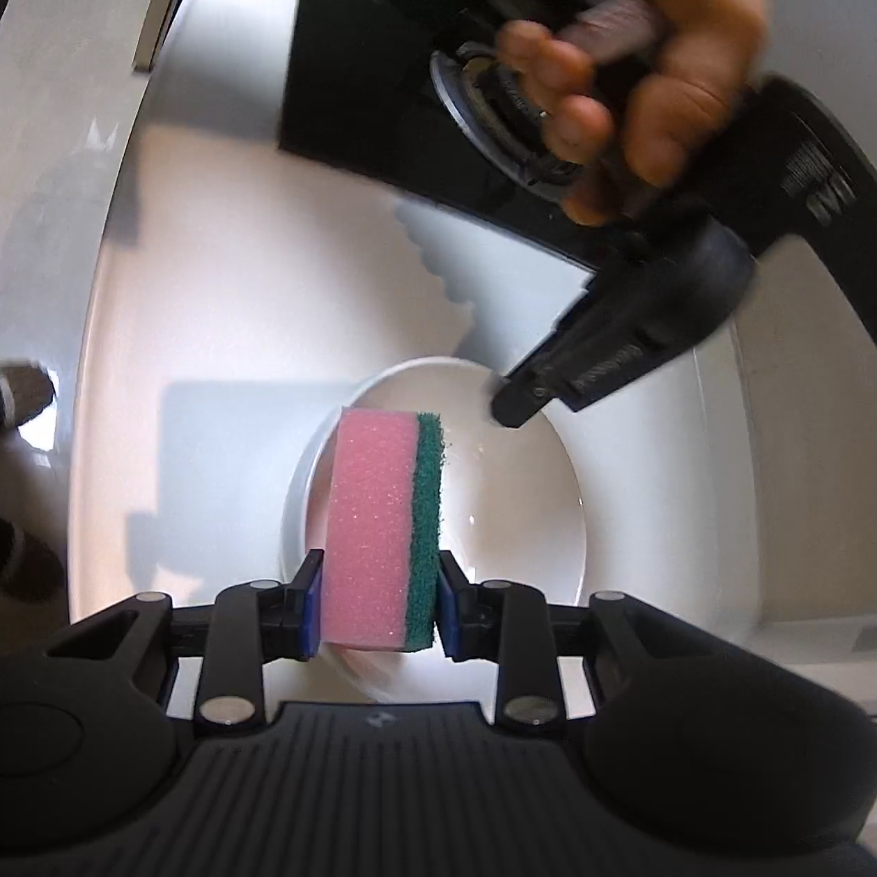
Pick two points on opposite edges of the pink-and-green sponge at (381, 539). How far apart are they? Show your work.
Real size ≈ 6.1 cm
Edges: (377, 650), (386, 411)
Size in the image = √((386 - 377)² + (650 - 411)²) = 239 px
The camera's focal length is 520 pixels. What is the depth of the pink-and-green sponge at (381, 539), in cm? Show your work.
Distance = focal length × real size / size in the image = 520 × 6.1 / 239 = 13.3 cm
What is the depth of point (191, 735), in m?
0.053
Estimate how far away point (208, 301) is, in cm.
24.5
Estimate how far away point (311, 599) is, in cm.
10.5
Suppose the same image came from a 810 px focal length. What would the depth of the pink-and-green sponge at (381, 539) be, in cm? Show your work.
Distance = focal length × real size / size in the image = 810 × 6.1 / 239 = 20.7 cm
